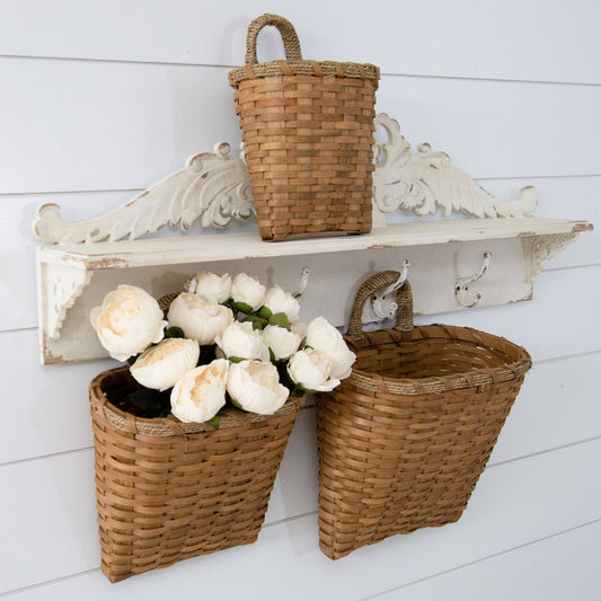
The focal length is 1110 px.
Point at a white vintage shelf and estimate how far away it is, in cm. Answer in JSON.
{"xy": [332, 264], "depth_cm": 177.4}
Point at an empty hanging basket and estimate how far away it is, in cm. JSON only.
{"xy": [409, 425], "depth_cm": 162.8}
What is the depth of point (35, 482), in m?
1.596
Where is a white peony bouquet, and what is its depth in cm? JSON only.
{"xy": [219, 348], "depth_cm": 152.5}
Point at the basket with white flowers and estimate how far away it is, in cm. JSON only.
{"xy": [199, 414], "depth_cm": 142.9}
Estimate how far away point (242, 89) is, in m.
1.551
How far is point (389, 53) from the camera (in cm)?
178.1
